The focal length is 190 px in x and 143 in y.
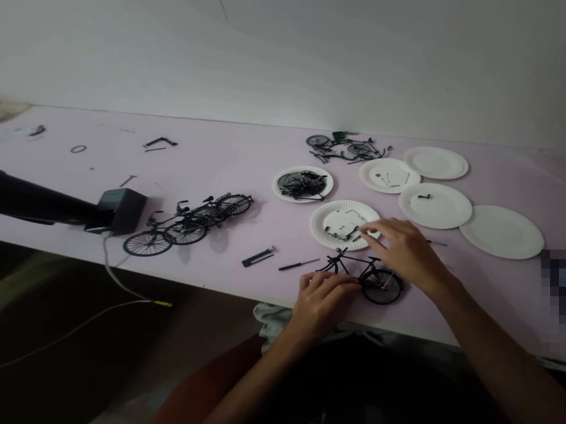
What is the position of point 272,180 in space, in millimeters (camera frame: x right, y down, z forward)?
(-23, -106, 497)

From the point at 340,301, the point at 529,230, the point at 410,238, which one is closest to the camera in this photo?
the point at 410,238

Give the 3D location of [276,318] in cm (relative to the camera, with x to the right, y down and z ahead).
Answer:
(-1.1, 34.2, 47.6)

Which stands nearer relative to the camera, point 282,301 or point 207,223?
point 282,301

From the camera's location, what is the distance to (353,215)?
0.394 metres

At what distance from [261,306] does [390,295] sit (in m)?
0.342

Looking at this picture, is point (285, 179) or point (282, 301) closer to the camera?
point (282, 301)

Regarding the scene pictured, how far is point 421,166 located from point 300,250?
42.2 centimetres

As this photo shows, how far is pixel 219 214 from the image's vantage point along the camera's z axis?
0.449m

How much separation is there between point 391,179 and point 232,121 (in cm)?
61.5

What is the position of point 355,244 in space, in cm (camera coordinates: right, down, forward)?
(14.3, 8.5, 35.0)

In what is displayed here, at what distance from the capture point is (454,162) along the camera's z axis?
411 millimetres

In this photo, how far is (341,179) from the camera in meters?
0.457

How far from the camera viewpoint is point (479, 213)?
0.338 meters

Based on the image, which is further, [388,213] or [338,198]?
[338,198]

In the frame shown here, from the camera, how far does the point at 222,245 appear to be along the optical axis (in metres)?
0.436

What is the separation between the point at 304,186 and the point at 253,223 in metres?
0.166

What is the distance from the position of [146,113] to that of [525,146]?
1.326 m

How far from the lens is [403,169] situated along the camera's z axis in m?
0.436

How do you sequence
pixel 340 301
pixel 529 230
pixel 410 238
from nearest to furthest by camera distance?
pixel 410 238
pixel 340 301
pixel 529 230

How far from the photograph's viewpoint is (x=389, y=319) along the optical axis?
0.274 m

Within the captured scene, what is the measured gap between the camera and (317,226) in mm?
396

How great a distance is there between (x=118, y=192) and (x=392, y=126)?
0.773 metres
